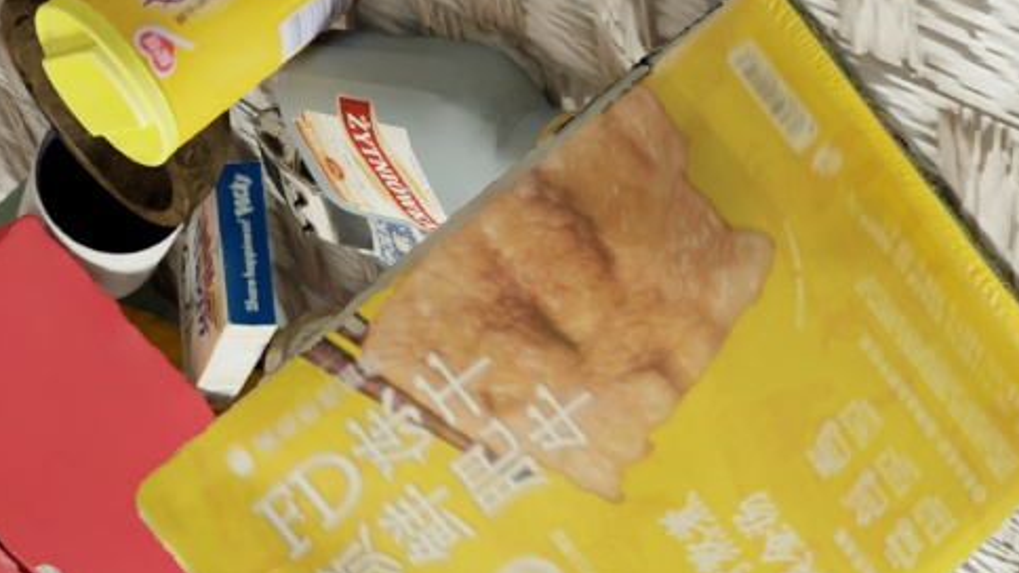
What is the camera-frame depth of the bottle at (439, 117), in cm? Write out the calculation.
Edge pixels: (275, 108), (563, 108)
Physical size across the line of sight: about 10.0 cm
Apparent size = 563 - 275 = 288 px
Focal length: about 1930 px
Depth = focal length * physical size / apparent size = 1930 * 10.0 / 288 = 67.0 cm
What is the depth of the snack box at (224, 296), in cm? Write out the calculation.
Edge pixels: (224, 167), (236, 396)
Physical size across the line of sight: about 11.2 cm
Apparent size = sqrt((236 - 224)^2 + (396 - 167)^2) = 229 px
Depth = focal length * physical size / apparent size = 1930 * 11.2 / 229 = 94.4 cm
